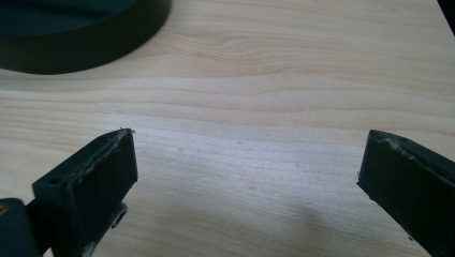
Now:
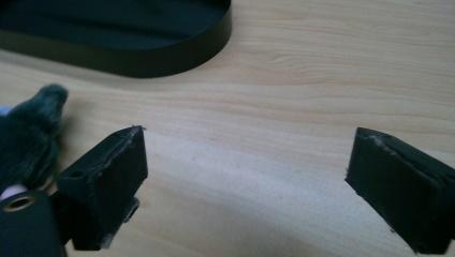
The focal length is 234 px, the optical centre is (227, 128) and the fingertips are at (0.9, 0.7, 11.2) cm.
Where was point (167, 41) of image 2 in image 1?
[87, 21]
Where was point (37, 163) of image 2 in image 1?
out of view
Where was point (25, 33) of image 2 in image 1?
out of view
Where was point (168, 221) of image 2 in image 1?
out of view
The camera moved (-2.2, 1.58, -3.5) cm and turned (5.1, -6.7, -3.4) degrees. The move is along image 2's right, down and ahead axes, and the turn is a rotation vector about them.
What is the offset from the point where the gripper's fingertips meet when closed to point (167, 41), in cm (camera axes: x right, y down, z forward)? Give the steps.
In image 1: (87, 21)
Lens distortion: small
With the camera's turn undone = (87, 21) rotated by (-5.1, 6.7, 3.4) degrees = (131, 44)
Shift in x = 131 − 167 = -36 px
Pixels from centre = 131 − 227 = -96 px
Depth = (focal length × move right − pixels from centre × move ahead) ÷ shift = (234 × (-2.2) − (-96) × (-3.5)) ÷ (-36) = (-514.8 − 336) ÷ (-36) = -850.8 ÷ (-36) = 23.6 cm
Right of the camera = (x − centre x) × depth ÷ focal length = (167 − 227) × 23.6 ÷ 234 = -6.1 cm
Down from the camera = (y − centre y) × depth ÷ focal length = (41 − 128) × 23.6 ÷ 234 = -8.8 cm
From the fingertips = (right, down, depth) − fingertips = (-6.1, -8.8, 23.6) − (0.9, 0.7, 11.2) = (-7.0, -9.5, 12.4) cm
Between the fingers? no
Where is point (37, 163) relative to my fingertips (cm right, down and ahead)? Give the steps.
In image 1: out of view, so can't triangulate
Estimated depth ≈ 13.1 cm
Right of the camera ≈ -10.8 cm
Down from the camera ≈ 2.0 cm
From the fingertips = (right, down, depth) − fingertips = (-10.8, 2.0, 13.1) − (0.9, 0.7, 11.2) = (-11.7, 1.3, 1.9) cm
Between the fingers? no
